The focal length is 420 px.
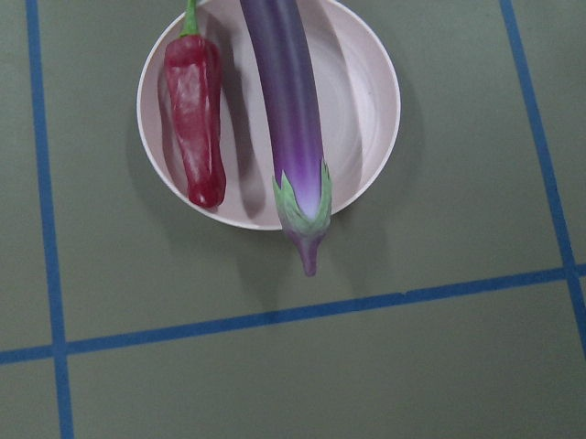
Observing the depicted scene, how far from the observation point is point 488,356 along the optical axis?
329 millimetres

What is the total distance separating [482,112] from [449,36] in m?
0.073

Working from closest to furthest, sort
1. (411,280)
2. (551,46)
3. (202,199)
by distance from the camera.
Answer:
(202,199) < (411,280) < (551,46)

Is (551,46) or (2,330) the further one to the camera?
(551,46)

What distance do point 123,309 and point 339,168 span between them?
7.99 inches

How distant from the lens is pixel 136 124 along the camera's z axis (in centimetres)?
35.3

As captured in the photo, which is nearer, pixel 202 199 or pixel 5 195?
pixel 202 199

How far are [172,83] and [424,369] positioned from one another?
29.2 centimetres

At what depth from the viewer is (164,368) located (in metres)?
0.328

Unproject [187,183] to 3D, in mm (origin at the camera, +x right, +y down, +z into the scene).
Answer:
(-80, -29, 323)

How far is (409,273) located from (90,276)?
0.831 feet

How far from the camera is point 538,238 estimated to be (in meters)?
0.340

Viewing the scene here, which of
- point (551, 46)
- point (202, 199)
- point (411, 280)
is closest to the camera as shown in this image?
point (202, 199)

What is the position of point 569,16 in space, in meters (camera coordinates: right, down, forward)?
(0.239, -0.178, 0.364)

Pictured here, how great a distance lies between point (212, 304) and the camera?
1.096 ft

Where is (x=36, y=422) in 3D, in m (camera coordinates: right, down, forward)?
(-0.197, 0.154, 0.323)

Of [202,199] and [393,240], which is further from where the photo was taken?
[393,240]

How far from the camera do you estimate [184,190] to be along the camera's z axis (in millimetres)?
326

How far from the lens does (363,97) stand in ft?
1.144

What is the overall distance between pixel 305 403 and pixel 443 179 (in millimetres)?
209

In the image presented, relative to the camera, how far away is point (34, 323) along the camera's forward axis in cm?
33.2

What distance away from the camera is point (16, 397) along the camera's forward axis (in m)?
0.326

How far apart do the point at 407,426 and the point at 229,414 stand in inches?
5.36
